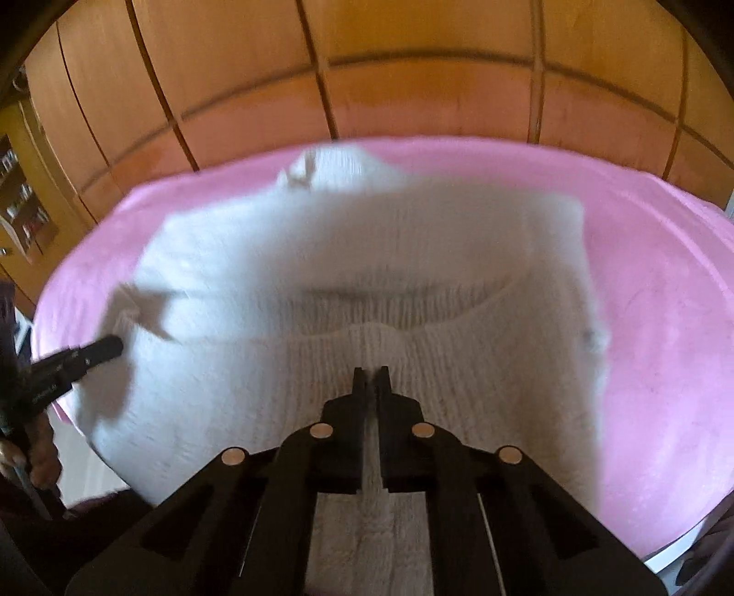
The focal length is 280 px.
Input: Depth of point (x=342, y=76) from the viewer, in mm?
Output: 375 millimeters
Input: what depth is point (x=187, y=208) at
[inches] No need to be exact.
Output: 16 inches
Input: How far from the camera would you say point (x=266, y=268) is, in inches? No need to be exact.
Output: 8 inches
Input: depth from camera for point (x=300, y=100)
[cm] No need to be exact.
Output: 42 centimeters
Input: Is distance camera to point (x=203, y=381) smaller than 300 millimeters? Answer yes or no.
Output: yes
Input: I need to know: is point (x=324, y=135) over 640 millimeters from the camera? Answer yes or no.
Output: no
